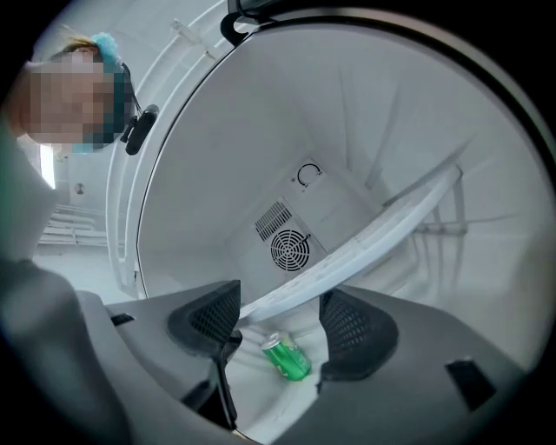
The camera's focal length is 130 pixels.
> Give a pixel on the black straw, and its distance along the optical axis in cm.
Black straw not visible.
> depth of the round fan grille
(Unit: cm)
24.7
